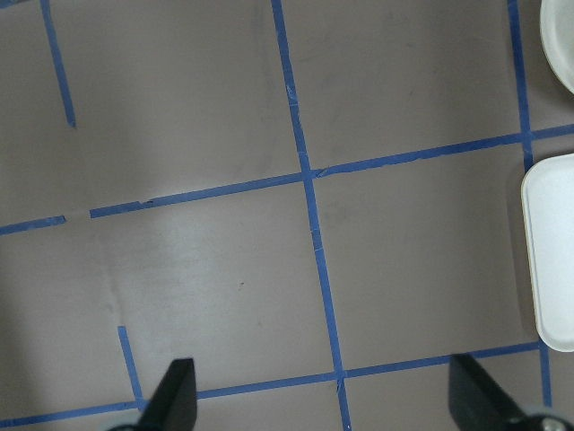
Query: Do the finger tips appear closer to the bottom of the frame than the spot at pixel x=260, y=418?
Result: No.
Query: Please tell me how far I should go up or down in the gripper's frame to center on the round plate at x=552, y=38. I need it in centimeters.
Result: Move the gripper 20.7 cm up.
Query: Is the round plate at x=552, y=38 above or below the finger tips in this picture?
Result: In the picture, the round plate at x=552, y=38 is above the finger tips.
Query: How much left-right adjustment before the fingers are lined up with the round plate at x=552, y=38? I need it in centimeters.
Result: Looks like 25.4 cm right.
